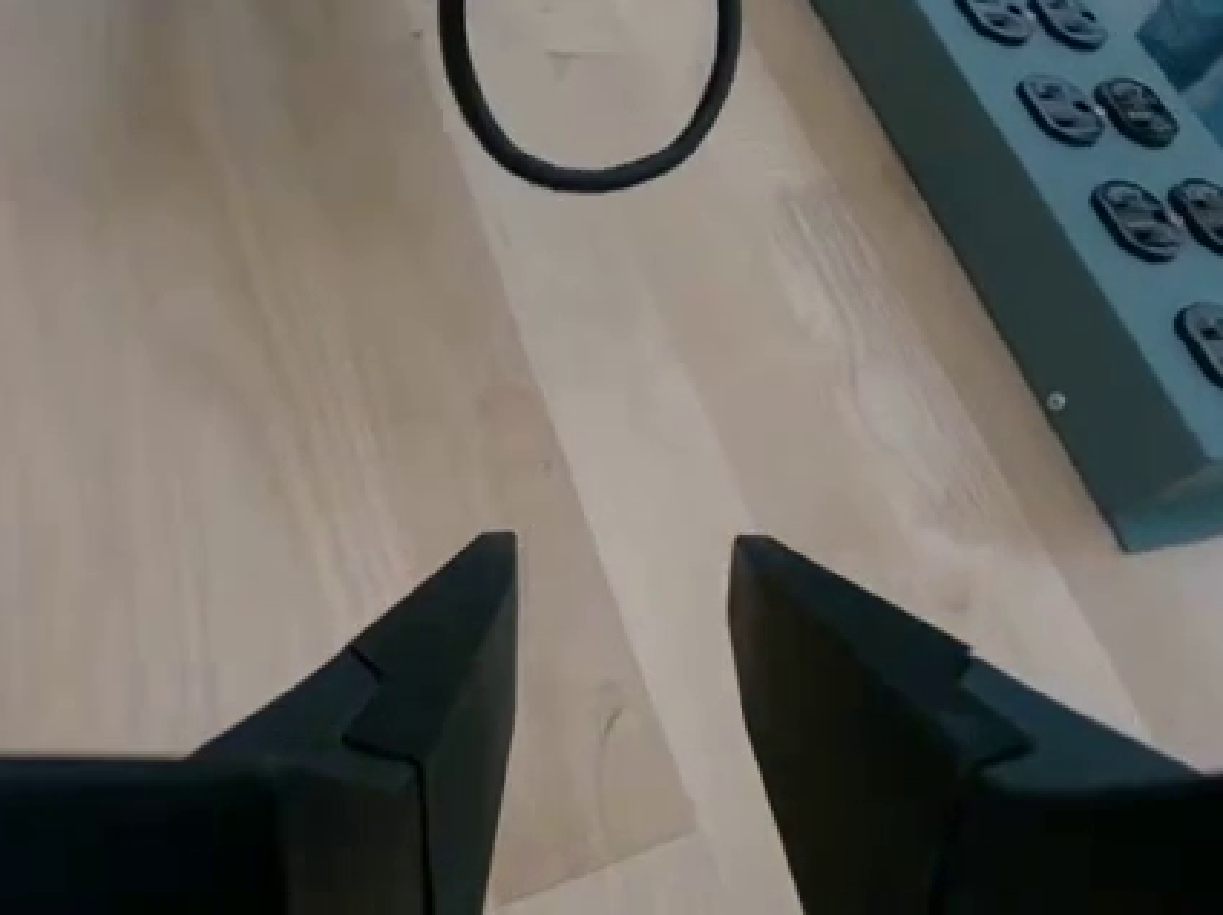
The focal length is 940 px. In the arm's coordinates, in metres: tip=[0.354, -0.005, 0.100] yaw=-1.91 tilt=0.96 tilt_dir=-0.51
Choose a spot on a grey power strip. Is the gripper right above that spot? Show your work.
Grey power strip: at (1215, 384)
Going straight down, the gripper lands at: (471, 766)
Gap right in the picture ≈ 0.212 m
Gap up in the picture ≈ 0.112 m
Picture right, in the arm's axes = (cos(yaw), sin(yaw)) = (cos(-1.91), sin(-1.91)) = (-0.333, -0.943)
Picture up, in the arm's axes = (-sin(yaw), cos(yaw)) = (0.943, -0.333)
Move = gap right × picture right + gap up × picture up = 0.212 × (-0.333, -0.943) + 0.112 × (0.943, -0.333) = (0.035, -0.237) m
New position = tip + move = (0.354, -0.005) + (0.035, -0.237) = (0.389, -0.242) m
Length of the move = √(0.035² + (-0.237)²) = 0.240 m
Lined up (within 0.02 m)? 0.240 ≥ 0.02, so no
